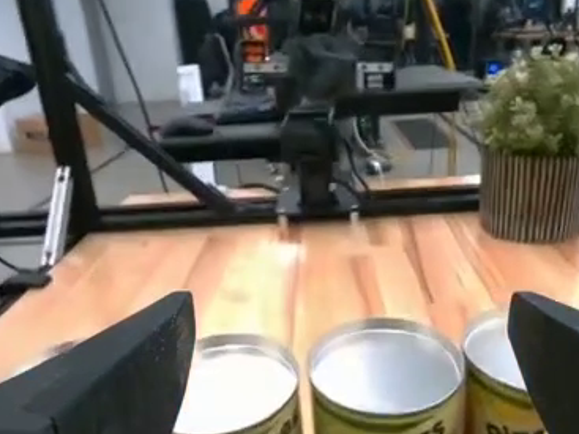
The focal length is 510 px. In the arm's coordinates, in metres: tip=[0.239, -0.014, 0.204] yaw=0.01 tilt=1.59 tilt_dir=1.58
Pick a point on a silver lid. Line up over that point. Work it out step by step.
Silver lid: at (384, 362)
Spot straight below the gripper: below the image
Gap right in the image ~ 0.018 m
Gap up in the image ~ 0.095 m
Image right, in the arm's axes = (cos(yaw), sin(yaw)) = (cos(0.01), sin(0.01)) = (1.000, 0.010)
Image up, in the arm's axes = (-sin(yaw), cos(yaw)) = (-0.010, 1.000)
Move = gap right * image right + gap up * image up = 0.018 * (1.000, 0.010) + 0.095 * (-0.010, 1.000) = (0.017, 0.095) m
New position = tip + move = (0.239, -0.014) + (0.017, 0.095) = (0.256, 0.081) m
Distance to move = sqrt(0.017**2 + 0.095**2) = 0.097 m
Lined up before moving (within 0.02 m)? 0.097 >= 0.02, so no
